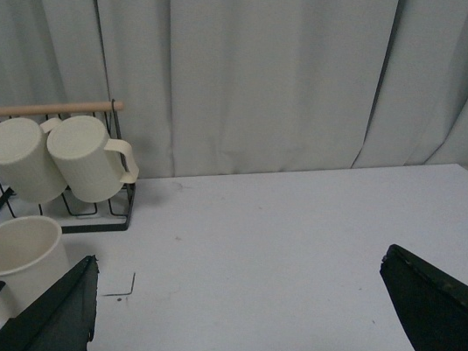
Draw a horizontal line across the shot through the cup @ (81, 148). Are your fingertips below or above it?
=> Below
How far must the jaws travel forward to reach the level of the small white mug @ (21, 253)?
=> 24.0cm
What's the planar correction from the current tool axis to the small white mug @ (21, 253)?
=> 22.2cm to the left, 21.6cm down
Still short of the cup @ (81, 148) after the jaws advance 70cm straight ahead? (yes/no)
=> No
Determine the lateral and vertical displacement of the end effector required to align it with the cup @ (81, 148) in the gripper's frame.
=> 15.1cm to the left, 11.0cm down
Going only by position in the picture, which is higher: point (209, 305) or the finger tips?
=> The finger tips
